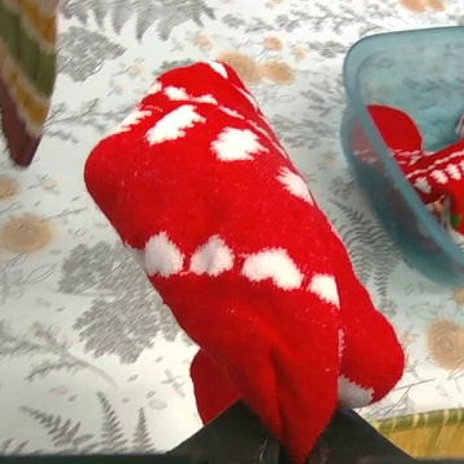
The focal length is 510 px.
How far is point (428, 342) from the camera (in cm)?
42.4
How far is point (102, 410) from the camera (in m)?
0.312
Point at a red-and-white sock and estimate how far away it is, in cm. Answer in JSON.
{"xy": [195, 181], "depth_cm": 9.6}
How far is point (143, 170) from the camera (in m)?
0.101
